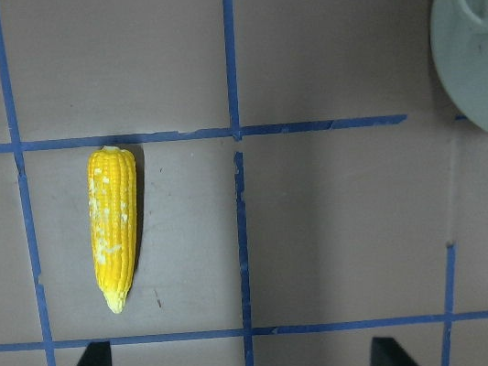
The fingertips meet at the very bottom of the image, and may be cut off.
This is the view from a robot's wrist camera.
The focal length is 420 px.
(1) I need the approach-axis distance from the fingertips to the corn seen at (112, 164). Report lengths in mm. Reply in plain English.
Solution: In the gripper's forward direction, the gap from the tips to the corn seen at (112, 164) measures 268 mm.
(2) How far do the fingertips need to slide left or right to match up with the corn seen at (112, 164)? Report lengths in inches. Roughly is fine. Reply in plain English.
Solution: Relative to the jaws, the side-to-side position of the corn seen at (112, 164) is 4 in to the left.
